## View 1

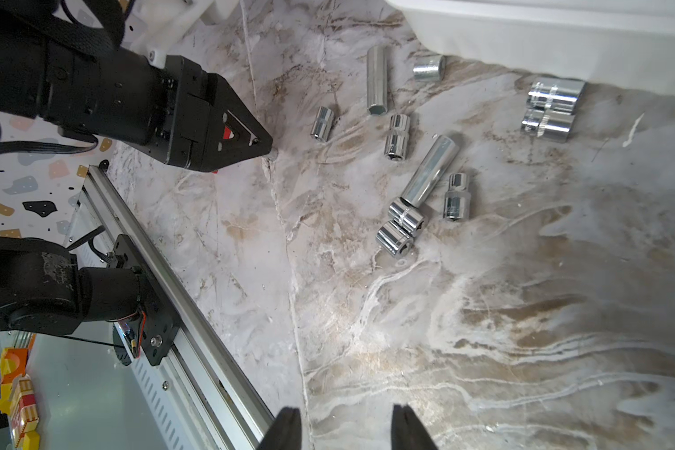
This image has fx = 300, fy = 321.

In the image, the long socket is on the right.
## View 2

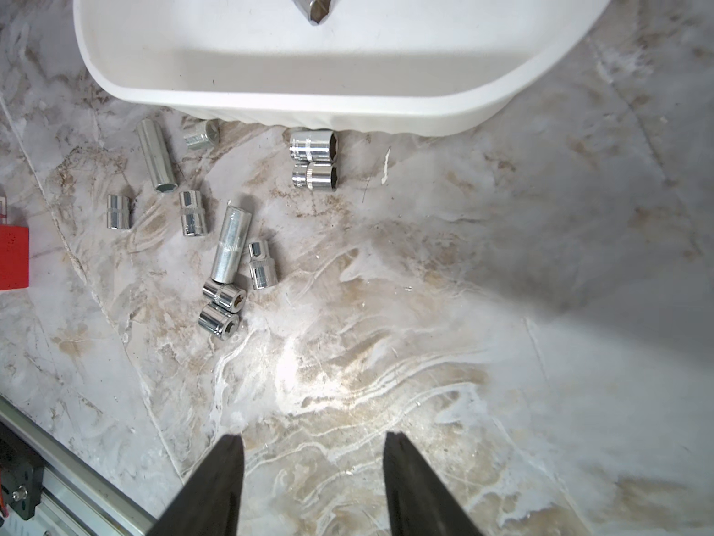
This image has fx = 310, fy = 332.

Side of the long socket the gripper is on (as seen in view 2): right
